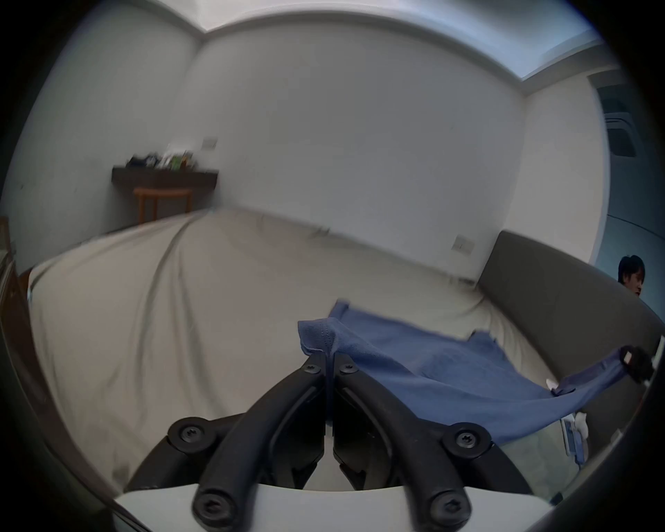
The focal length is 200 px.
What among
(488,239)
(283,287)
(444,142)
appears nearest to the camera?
(283,287)

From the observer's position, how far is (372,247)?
1.35 m

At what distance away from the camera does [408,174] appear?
3.830 feet

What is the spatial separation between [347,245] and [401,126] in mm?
903

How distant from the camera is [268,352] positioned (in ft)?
1.11

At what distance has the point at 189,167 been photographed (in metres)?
1.20

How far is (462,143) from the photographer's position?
1012 millimetres

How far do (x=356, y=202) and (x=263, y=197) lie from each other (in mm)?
692

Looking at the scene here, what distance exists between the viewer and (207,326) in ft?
1.12

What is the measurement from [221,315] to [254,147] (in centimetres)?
137.0

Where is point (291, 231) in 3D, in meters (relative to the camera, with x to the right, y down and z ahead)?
(-0.237, -0.201, 1.099)

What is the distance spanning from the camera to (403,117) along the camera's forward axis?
1.03 metres

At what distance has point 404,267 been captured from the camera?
110.9 centimetres

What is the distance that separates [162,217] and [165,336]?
1455 mm

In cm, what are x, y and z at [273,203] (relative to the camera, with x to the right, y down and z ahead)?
(-44.2, -47.0, 137.6)

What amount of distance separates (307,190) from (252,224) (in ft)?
1.61

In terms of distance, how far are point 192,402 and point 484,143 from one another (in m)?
1.88

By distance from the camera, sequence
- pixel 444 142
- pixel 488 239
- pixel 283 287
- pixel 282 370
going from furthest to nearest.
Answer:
pixel 488 239 → pixel 444 142 → pixel 283 287 → pixel 282 370

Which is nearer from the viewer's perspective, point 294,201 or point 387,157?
point 387,157

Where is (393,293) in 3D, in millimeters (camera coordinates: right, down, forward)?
(234, 101, 737)

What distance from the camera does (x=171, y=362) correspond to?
23.2 cm

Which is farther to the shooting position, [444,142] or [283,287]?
[444,142]

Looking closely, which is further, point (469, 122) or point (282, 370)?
point (469, 122)
